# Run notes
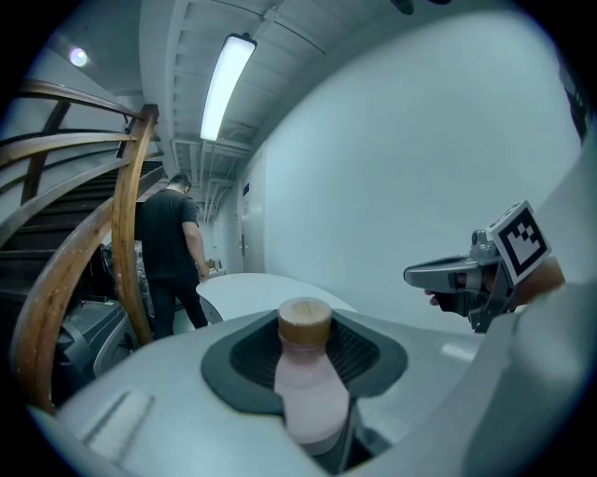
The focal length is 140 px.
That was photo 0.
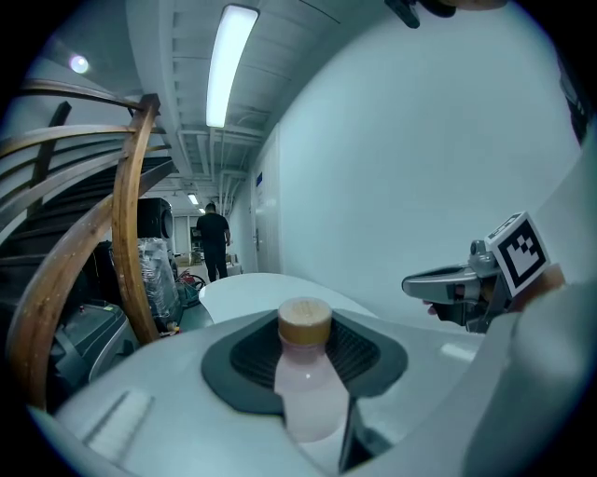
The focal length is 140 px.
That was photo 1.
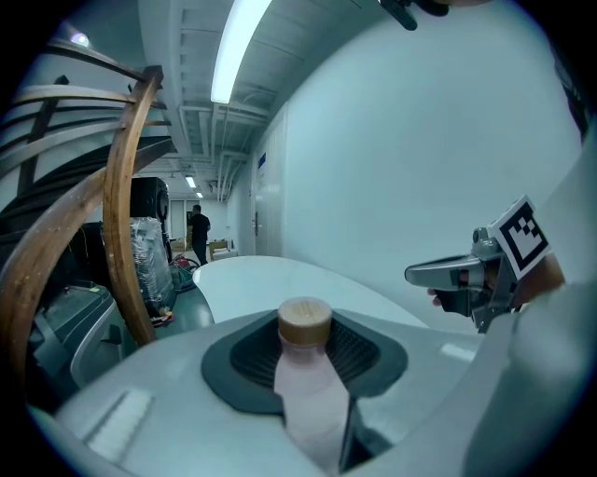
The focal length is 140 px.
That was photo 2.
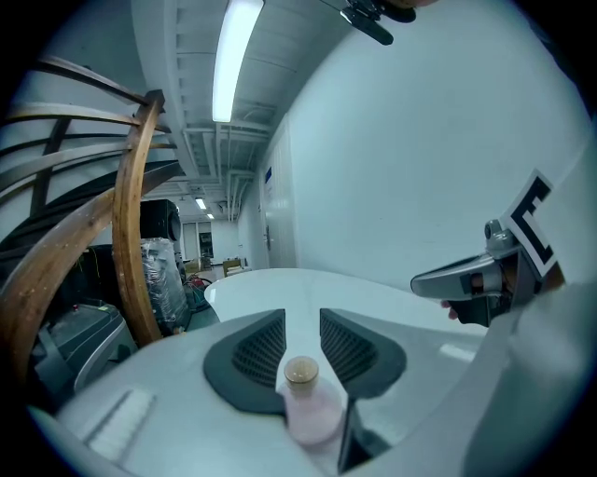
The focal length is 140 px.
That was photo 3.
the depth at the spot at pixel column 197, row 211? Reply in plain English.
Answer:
The camera sees the spot at pixel column 197, row 211 at a depth of 321.8 centimetres.
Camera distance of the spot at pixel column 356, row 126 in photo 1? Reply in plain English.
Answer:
The depth of the spot at pixel column 356, row 126 in photo 1 is 46.9 centimetres.
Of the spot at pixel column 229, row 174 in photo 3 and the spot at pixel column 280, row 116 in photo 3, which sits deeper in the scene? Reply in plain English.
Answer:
Ranking the spot at pixel column 229, row 174 in photo 3 and the spot at pixel column 280, row 116 in photo 3 by depth, the farther comes out as the spot at pixel column 229, row 174 in photo 3.
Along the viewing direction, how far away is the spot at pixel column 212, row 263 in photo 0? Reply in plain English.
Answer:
The z-distance from the camera to the spot at pixel column 212, row 263 in photo 0 is 395.2 centimetres.
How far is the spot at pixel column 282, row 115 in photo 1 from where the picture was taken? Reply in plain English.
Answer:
The distance from the camera to the spot at pixel column 282, row 115 in photo 1 is 103.2 centimetres.
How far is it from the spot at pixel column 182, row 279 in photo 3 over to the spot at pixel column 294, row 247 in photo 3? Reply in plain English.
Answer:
Measured in 3D, the distance from the spot at pixel column 182, row 279 in photo 3 to the spot at pixel column 294, row 247 in photo 3 is 202.6 centimetres.
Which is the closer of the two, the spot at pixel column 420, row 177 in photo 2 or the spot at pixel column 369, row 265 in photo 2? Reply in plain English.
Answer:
Of the two, the spot at pixel column 420, row 177 in photo 2 and the spot at pixel column 369, row 265 in photo 2, the one nearest the camera is the spot at pixel column 420, row 177 in photo 2.
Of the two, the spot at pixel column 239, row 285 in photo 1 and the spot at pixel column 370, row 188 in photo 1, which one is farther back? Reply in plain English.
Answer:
Looking at the spot at pixel column 239, row 285 in photo 1 and the spot at pixel column 370, row 188 in photo 1, the one further back is the spot at pixel column 239, row 285 in photo 1.
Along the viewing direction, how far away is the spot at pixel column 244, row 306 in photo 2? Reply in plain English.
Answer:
The picture puts the spot at pixel column 244, row 306 in photo 2 at a depth of 38.2 centimetres.
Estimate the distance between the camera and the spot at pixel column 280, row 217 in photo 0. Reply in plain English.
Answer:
Measured from the camera, the spot at pixel column 280, row 217 in photo 0 is 109.7 centimetres away.
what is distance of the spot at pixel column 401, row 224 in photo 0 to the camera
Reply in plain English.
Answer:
The depth at the spot at pixel column 401, row 224 in photo 0 is 44.0 centimetres.
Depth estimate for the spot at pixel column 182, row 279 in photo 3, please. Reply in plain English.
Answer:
The z-distance from the camera to the spot at pixel column 182, row 279 in photo 3 is 180.2 centimetres.
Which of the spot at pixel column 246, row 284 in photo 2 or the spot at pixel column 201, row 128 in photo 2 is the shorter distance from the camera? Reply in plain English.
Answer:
Measured from the camera, the closer of the spot at pixel column 246, row 284 in photo 2 and the spot at pixel column 201, row 128 in photo 2 is the spot at pixel column 246, row 284 in photo 2.
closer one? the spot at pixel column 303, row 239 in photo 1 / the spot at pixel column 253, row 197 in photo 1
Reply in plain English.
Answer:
Checking the spot at pixel column 303, row 239 in photo 1 against the spot at pixel column 253, row 197 in photo 1, the one with less depth is the spot at pixel column 303, row 239 in photo 1.
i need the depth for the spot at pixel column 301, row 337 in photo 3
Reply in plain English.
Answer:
The spot at pixel column 301, row 337 in photo 3 has a depth from the camera of 26.9 centimetres.
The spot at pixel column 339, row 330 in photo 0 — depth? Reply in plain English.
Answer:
The depth at the spot at pixel column 339, row 330 in photo 0 is 7.8 centimetres.
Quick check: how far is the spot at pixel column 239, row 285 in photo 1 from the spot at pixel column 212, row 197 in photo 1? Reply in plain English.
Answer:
The 3D distance between the spot at pixel column 239, row 285 in photo 1 and the spot at pixel column 212, row 197 in photo 1 comes to 347.9 centimetres.
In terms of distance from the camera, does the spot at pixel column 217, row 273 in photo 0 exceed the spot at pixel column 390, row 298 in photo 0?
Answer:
yes
